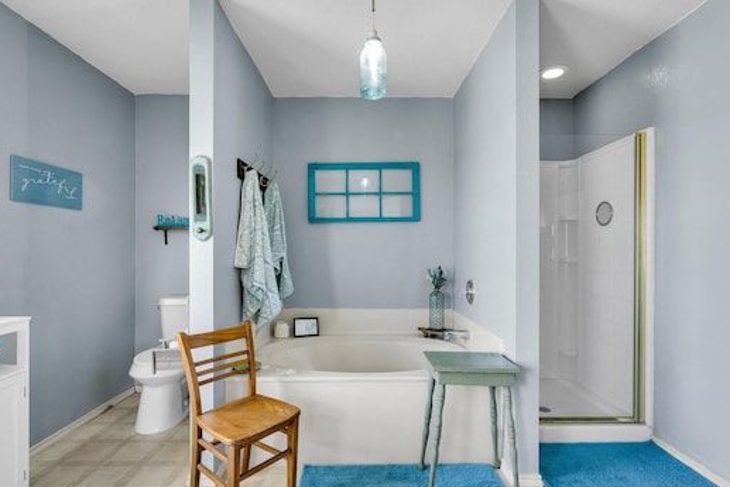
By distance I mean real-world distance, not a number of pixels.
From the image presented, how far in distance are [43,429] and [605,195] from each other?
3.89 m

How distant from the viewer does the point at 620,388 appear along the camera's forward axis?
2468mm

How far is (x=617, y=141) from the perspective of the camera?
2.49 metres

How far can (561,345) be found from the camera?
119 inches

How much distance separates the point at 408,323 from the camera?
10.1ft

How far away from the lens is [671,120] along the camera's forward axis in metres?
2.14

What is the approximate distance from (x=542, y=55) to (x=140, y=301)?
344cm

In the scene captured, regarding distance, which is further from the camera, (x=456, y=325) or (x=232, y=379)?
(x=456, y=325)

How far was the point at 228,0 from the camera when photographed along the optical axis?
6.28 feet

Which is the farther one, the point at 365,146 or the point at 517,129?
the point at 365,146

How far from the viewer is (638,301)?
7.54 ft

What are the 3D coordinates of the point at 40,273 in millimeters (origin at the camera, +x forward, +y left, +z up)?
(2184, 1896, -176)

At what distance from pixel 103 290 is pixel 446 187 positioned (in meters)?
2.72

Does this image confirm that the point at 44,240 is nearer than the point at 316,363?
Yes

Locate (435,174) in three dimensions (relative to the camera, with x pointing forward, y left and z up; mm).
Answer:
(3129, -585, 569)

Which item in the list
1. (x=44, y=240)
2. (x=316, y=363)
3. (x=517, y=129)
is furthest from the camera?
(x=316, y=363)

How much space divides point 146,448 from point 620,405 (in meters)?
2.99

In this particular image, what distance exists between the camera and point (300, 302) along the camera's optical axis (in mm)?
3102

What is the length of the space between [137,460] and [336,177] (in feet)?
7.54

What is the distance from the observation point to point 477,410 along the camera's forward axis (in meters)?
1.99

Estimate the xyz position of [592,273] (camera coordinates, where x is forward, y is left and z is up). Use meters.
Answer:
(2.83, -1.71, -0.23)

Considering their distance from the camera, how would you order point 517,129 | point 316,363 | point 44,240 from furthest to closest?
1. point 316,363
2. point 44,240
3. point 517,129

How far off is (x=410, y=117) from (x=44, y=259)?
269 centimetres
